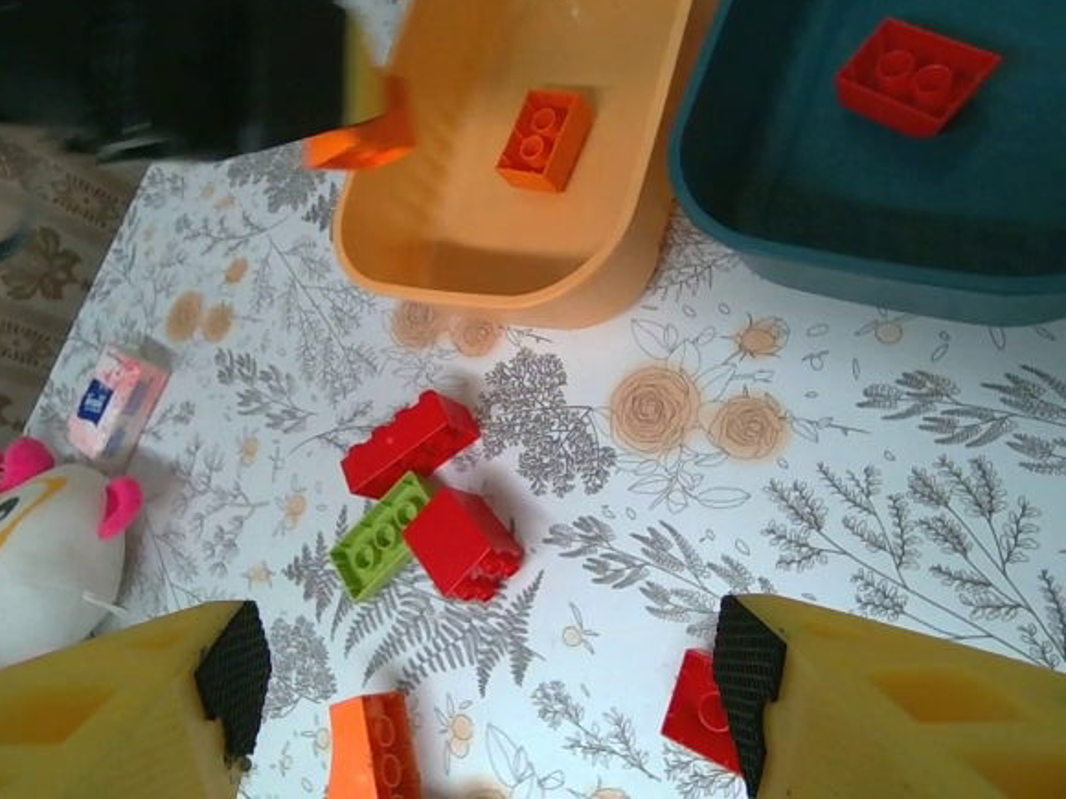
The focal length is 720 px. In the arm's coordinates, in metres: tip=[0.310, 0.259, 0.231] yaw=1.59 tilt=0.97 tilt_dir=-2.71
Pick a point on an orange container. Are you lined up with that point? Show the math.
Orange container: at (594, 8)
Going straight down, the gripper lands at: (785, 650)
Gap right in the picture ≈ -0.040 m
Gap up in the picture ≈ 0.337 m
Picture right, in the arm's axes = (cos(yaw), sin(yaw)) = (cos(1.59), sin(1.59)) = (-0.019, 1.000)
Picture up, in the arm's axes = (-sin(yaw), cos(yaw)) = (-1.000, -0.019)
Move = gap right · picture right + gap up · picture up = -0.040 · (-0.019, 1.000) + 0.337 · (-1.000, -0.019) = (-0.336, -0.046) m
Goal = tip + move = (0.310, 0.259) + (-0.336, -0.046) = (-0.026, 0.213) m
Distance to move = √((-0.336)² + (-0.046)²) = 0.339 m
Lined up (within 0.02 m)? 0.339 ≥ 0.02, so no
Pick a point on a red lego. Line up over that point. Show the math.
Red lego: at (430, 430)
Going straight down, the gripper lands at: (785, 650)
Gap right in the picture ≈ -0.135 m
Gap up in the picture ≈ 0.101 m
Picture right, in the arm's axes = (cos(yaw), sin(yaw)) = (cos(1.59), sin(1.59)) = (-0.019, 1.000)
Picture up, in the arm's axes = (-sin(yaw), cos(yaw)) = (-1.000, -0.019)
Move = gap right · picture right + gap up · picture up = -0.135 · (-0.019, 1.000) + 0.101 · (-1.000, -0.019) = (-0.098, -0.137) m
Goal = tip + move = (0.310, 0.259) + (-0.098, -0.137) = (0.212, 0.122) m
Distance to move = √((-0.098)² + (-0.137)²) = 0.168 m
Lined up before moving (within 0.02 m)? 0.168 ≥ 0.02, so no
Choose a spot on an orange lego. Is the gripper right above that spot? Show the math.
Orange lego: at (554, 123)
Going straight down, the gripper lands at: (785, 650)
Gap right in the picture ≈ -0.062 m
Gap up in the picture ≈ 0.250 m
Picture right, in the arm's axes = (cos(yaw), sin(yaw)) = (cos(1.59), sin(1.59)) = (-0.019, 1.000)
Picture up, in the arm's axes = (-sin(yaw), cos(yaw)) = (-1.000, -0.019)
Move = gap right · picture right + gap up · picture up = -0.062 · (-0.019, 1.000) + 0.250 · (-1.000, -0.019) = (-0.249, -0.067) m
Goal = tip + move = (0.310, 0.259) + (-0.249, -0.067) = (0.061, 0.192) m
Distance to move = √((-0.249)² + (-0.067)²) = 0.258 m
Lined up (within 0.02 m)? 0.258 ≥ 0.02, so no
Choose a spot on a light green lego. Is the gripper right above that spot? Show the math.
Light green lego: at (370, 555)
Going straight down, the gripper lands at: (785, 650)
Gap right in the picture ≈ -0.190 m
Gap up in the picture ≈ 0.051 m
Picture right, in the arm's axes = (cos(yaw), sin(yaw)) = (cos(1.59), sin(1.59)) = (-0.019, 1.000)
Picture up, in the arm's axes = (-sin(yaw), cos(yaw)) = (-1.000, -0.019)
Move = gap right · picture right + gap up · picture up = -0.190 · (-0.019, 1.000) + 0.051 · (-1.000, -0.019) = (-0.047, -0.191) m
Goal = tip + move = (0.310, 0.259) + (-0.047, -0.191) = (0.263, 0.068) m
Distance to move = √((-0.047)² + (-0.191)²) = 0.197 m
Lined up (within 0.02 m)? 0.197 ≥ 0.02, so no
